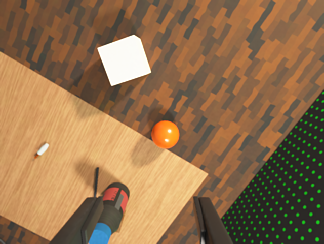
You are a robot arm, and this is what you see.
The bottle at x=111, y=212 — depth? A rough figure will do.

32 centimeters.

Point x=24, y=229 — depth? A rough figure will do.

43 centimeters.

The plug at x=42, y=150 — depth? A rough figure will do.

37 centimeters.

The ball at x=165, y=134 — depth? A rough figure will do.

32 centimeters.

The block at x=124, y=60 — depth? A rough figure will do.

29 centimeters.

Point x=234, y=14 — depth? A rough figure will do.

31 centimeters.

